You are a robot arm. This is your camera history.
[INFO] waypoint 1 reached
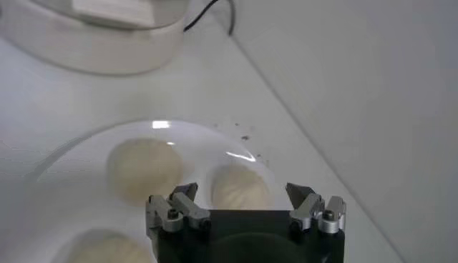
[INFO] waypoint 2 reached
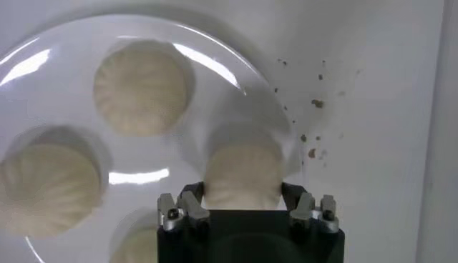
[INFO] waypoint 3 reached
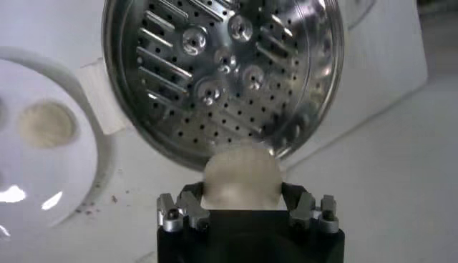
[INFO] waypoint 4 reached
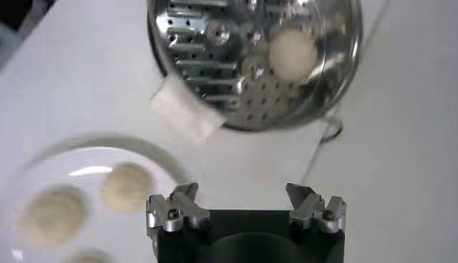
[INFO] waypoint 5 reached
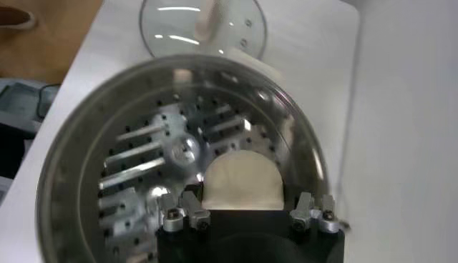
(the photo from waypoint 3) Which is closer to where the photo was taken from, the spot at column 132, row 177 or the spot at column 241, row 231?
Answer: spot at column 241, row 231
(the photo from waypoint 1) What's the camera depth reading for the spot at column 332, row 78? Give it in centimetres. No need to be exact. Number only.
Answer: 43
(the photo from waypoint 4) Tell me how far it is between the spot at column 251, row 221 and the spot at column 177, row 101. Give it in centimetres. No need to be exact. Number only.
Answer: 21
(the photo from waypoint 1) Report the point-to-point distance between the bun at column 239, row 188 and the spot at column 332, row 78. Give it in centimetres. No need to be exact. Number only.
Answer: 27
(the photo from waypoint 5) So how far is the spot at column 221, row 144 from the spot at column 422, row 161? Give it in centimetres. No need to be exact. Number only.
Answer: 30
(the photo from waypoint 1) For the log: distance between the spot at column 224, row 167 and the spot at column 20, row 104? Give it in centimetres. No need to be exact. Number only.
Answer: 27
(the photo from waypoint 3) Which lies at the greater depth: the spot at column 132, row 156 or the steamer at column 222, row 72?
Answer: spot at column 132, row 156
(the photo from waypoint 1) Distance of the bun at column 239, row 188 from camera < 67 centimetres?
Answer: Yep.
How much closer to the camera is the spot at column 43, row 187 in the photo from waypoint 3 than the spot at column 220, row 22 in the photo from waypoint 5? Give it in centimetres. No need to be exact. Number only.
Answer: 9
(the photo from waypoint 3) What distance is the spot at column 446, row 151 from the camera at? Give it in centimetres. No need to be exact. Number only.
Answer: 44
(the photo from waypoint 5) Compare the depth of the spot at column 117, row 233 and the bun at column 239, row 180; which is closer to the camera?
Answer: bun at column 239, row 180
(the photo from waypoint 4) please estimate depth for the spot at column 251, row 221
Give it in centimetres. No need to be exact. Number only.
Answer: 16
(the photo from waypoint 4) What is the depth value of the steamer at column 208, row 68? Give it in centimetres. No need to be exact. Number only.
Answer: 35
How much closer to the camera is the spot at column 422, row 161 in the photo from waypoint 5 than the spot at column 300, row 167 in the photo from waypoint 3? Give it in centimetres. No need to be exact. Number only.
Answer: 23
